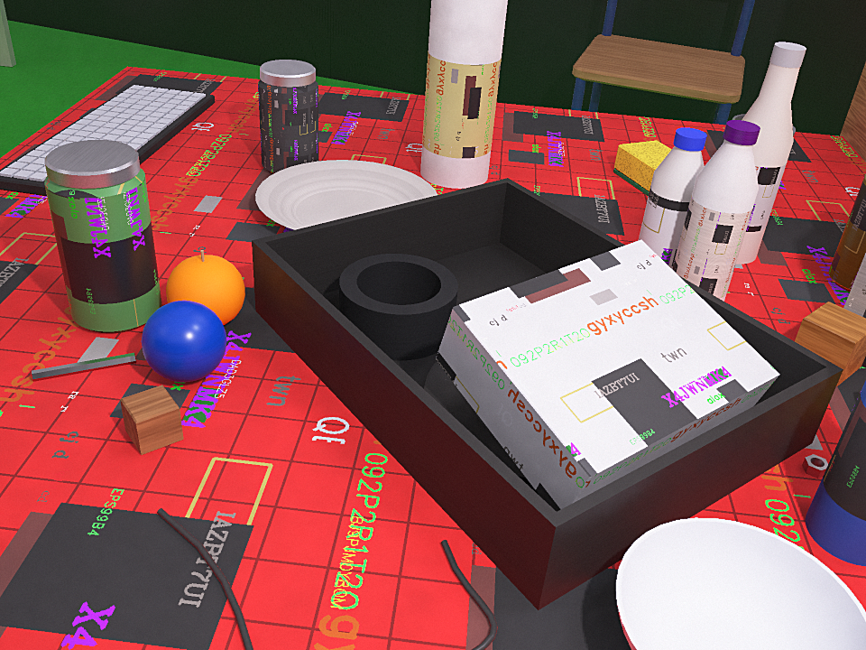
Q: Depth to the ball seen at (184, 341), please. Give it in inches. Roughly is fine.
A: 26
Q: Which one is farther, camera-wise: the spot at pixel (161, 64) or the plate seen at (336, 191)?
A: spot at pixel (161, 64)
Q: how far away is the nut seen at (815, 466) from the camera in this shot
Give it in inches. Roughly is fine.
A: 25
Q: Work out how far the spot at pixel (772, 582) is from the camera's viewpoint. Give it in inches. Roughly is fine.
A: 21
